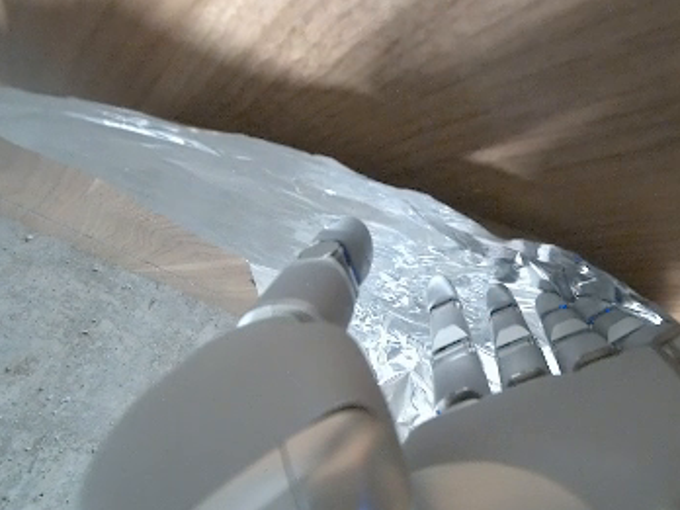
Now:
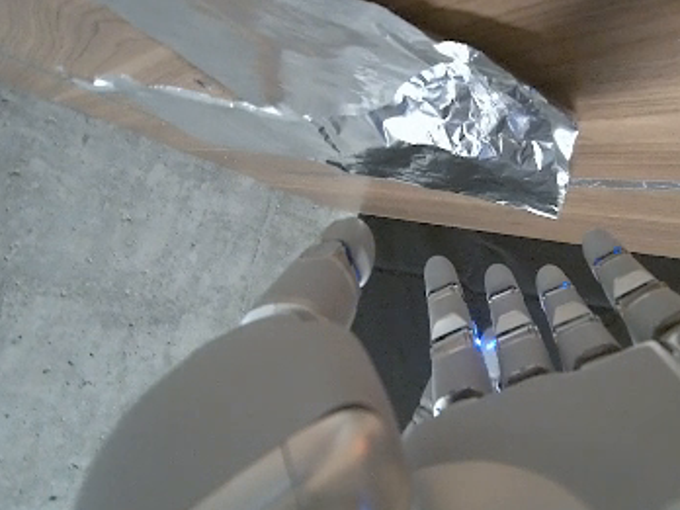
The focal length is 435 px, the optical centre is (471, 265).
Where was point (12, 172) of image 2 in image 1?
[83, 332]
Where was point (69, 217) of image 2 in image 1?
[119, 374]
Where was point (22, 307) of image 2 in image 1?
[53, 463]
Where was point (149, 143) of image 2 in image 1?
[206, 306]
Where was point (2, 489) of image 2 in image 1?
out of view
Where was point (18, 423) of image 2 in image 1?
out of view
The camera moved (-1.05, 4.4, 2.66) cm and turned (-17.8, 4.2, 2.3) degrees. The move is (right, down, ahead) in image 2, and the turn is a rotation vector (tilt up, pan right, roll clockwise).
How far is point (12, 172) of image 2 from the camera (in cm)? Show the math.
Same point in image 1: (83, 332)
Lens distortion: small, but non-square pixels can throw off triangulation
Depth by eye ≈ 75.0 cm
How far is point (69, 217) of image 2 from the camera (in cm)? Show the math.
Same point in image 1: (119, 374)
Lens distortion: small, but non-square pixels can throw off triangulation
Depth by eye ≈ 81.4 cm
